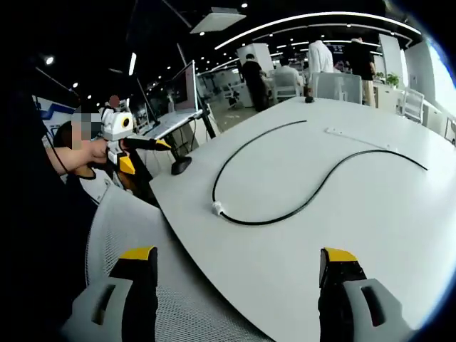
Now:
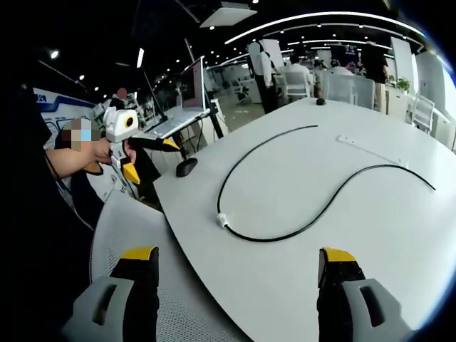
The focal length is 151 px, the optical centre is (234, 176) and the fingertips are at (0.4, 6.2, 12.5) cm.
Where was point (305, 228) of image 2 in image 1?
[299, 209]
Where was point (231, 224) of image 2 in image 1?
[226, 211]
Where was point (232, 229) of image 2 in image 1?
[227, 216]
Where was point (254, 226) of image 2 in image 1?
[248, 211]
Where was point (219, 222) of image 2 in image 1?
[214, 210]
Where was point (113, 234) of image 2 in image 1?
[110, 228]
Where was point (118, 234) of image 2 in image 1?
[115, 229]
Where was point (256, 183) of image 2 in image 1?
[249, 173]
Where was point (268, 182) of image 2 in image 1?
[260, 171]
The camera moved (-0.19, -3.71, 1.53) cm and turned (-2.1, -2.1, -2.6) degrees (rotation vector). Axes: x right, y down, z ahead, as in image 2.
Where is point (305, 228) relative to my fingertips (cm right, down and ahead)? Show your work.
Same point in image 1: (299, 209)
Lens distortion: too large to triangulate
Depth ~ 24.8 cm
Right of the camera ~ 13.3 cm
Down from the camera ~ 9.6 cm
From the fingertips = (right, down, depth) - fingertips = (13.3, 9.6, 24.8) - (0.4, 6.2, 12.5) = (12.9, 3.4, 12.3) cm
Between the fingers? no
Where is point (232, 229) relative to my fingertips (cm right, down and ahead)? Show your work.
Same point in image 1: (227, 216)
Lens distortion: too large to triangulate
Depth ~ 28.8 cm
Right of the camera ~ -0.3 cm
Down from the camera ~ 10.5 cm
From the fingertips = (right, down, depth) - fingertips = (-0.3, 10.5, 28.8) - (0.4, 6.2, 12.5) = (-0.7, 4.3, 16.3) cm
Between the fingers? no
